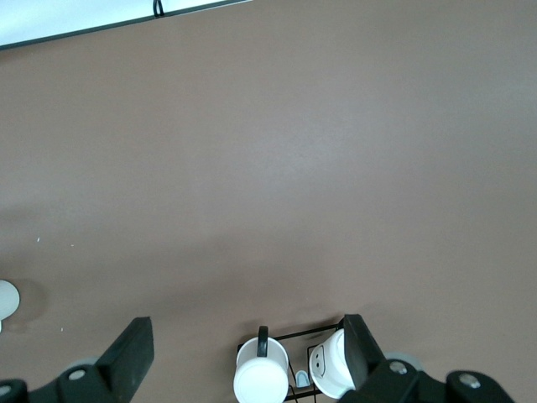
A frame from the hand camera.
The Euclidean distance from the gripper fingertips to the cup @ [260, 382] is 412 millimeters.
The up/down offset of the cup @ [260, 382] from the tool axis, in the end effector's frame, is 262 millimeters down.
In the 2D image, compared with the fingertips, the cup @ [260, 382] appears lower.
